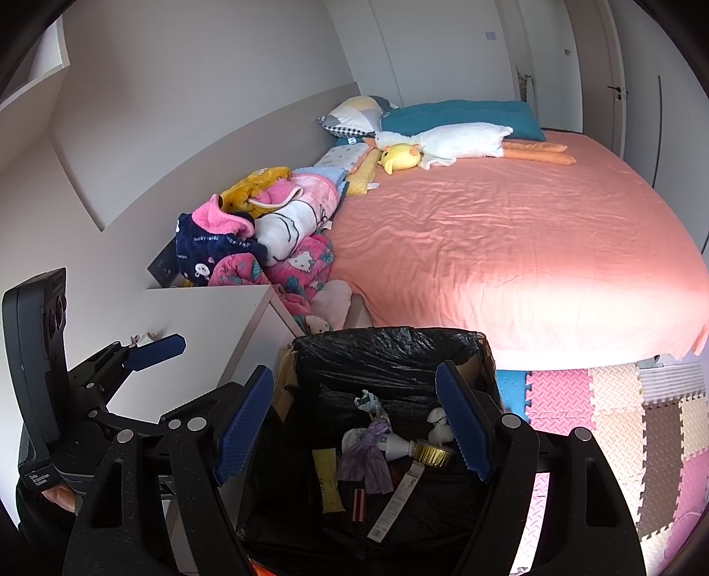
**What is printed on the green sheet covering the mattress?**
The sheet is plain pinkish-orange, not green.

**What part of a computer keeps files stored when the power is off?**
The storage drive, such as an SSD.

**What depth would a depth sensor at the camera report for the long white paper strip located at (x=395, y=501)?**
37.3 centimeters.

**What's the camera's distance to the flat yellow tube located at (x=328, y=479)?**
42.6 centimeters.

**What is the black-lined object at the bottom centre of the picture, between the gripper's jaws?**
It is a bin lined with a black plastic bag.

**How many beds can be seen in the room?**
There is one bed.

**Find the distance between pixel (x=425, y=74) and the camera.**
187.3 centimeters.

